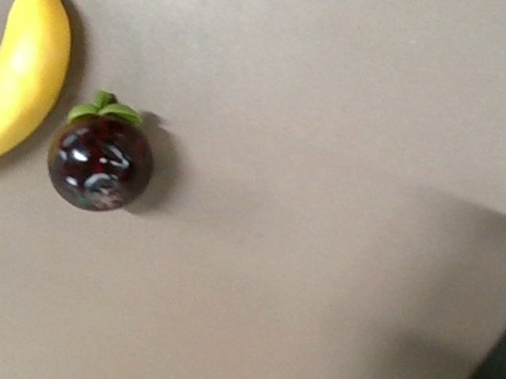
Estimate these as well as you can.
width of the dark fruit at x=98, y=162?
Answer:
Approximately 5.9 cm.
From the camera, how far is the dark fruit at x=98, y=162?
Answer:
That's 31.9 cm.
